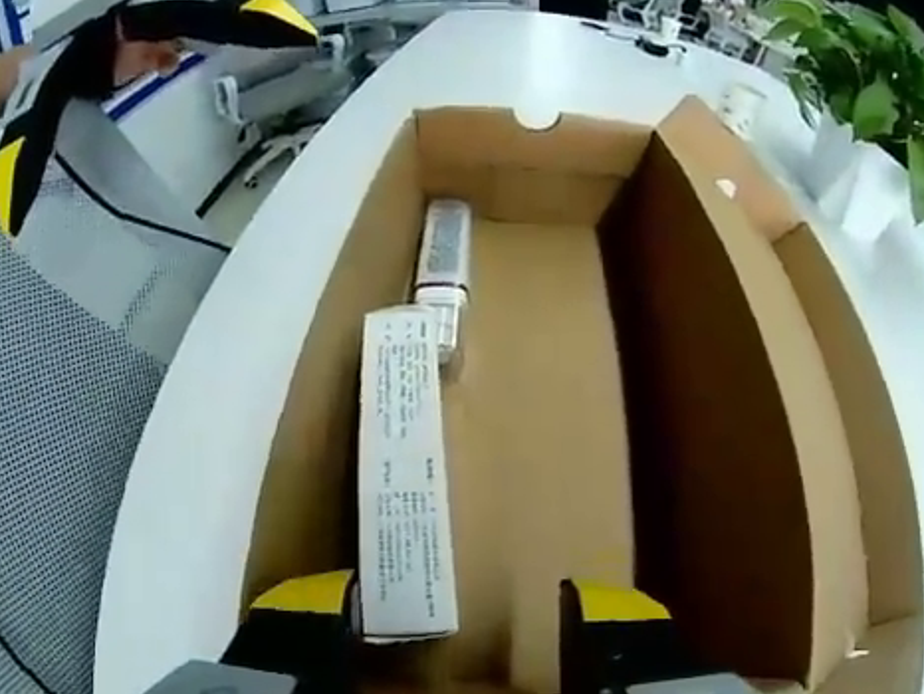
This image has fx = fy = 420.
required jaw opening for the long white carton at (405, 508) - 26 millimetres
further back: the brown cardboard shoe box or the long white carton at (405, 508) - the brown cardboard shoe box
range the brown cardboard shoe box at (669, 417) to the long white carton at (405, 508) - 133 millimetres
